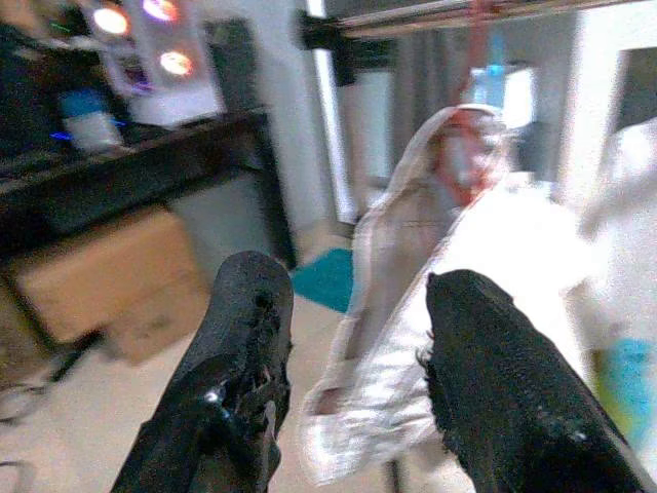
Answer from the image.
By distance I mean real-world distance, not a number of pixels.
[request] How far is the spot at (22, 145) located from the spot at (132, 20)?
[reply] Around 419 millimetres.
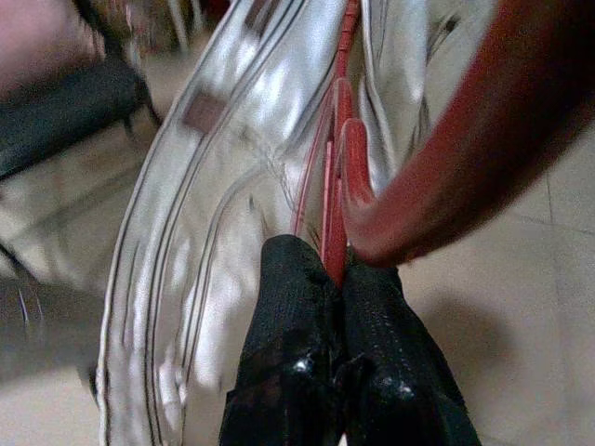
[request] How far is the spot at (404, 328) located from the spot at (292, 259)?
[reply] Around 26 millimetres.
